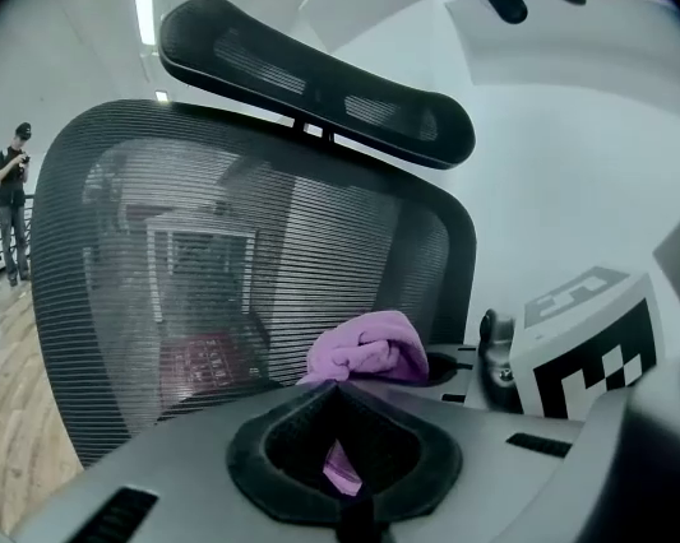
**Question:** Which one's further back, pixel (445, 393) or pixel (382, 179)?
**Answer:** Pixel (382, 179)

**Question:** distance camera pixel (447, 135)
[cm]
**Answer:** Approximately 21.5 cm

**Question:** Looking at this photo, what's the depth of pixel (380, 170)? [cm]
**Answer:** Approximately 23.4 cm

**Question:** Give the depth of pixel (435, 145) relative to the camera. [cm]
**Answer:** Approximately 21.4 cm

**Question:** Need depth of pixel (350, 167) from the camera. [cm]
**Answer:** Approximately 21.3 cm

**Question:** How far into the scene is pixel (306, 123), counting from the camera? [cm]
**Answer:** Approximately 16.5 cm

